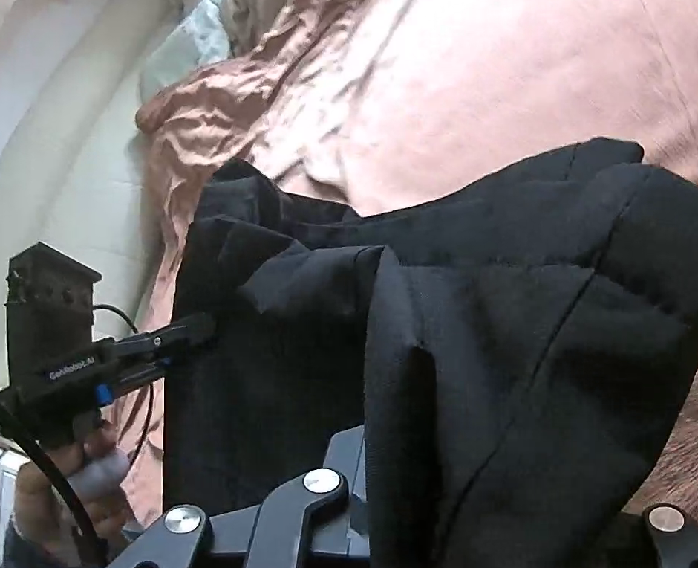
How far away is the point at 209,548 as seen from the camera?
73 mm

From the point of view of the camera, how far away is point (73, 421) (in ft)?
0.75

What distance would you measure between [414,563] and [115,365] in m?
0.23

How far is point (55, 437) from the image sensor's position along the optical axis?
221mm

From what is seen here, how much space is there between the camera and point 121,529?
22.0 cm

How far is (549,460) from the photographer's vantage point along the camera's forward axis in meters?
0.07

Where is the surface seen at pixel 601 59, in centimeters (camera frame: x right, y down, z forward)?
(17.8, -16.5, 27.5)

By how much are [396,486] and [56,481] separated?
232 millimetres

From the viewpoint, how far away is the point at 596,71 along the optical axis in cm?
27.5

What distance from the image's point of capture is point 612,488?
0.207ft

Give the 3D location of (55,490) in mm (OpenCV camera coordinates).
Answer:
(-174, 116, 211)

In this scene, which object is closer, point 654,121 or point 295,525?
point 295,525

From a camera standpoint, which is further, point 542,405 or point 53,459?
point 53,459

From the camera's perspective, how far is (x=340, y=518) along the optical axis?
3.29 inches

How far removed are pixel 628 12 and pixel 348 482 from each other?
369 millimetres

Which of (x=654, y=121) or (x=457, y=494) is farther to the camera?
(x=654, y=121)

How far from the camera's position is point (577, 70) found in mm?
292

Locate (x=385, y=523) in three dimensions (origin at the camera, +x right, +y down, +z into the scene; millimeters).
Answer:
(5, 43, 76)

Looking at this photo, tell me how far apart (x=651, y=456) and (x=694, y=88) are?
0.25 m
